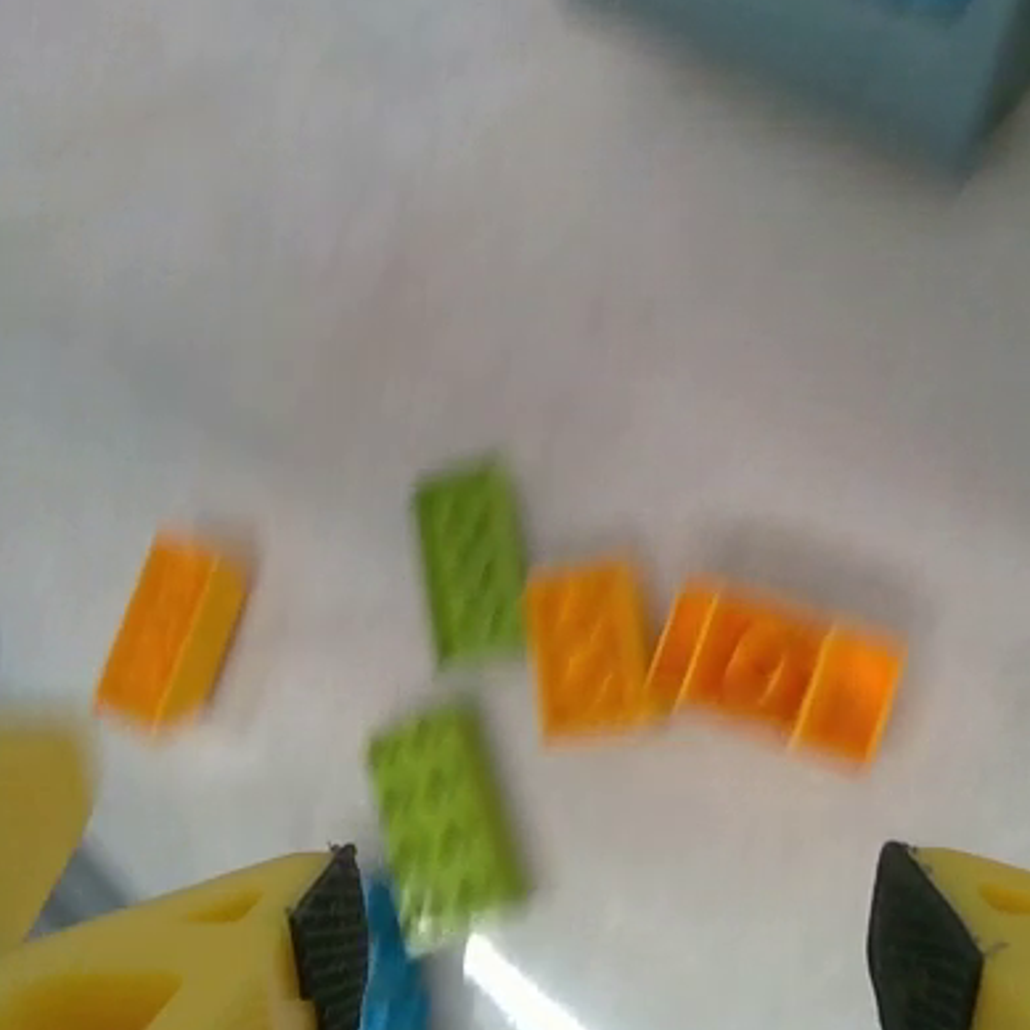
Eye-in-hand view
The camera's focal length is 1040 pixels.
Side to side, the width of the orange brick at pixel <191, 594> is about 3.7 cm.
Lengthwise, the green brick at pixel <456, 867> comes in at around 6.3 cm.
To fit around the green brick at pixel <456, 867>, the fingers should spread 3.5 cm.
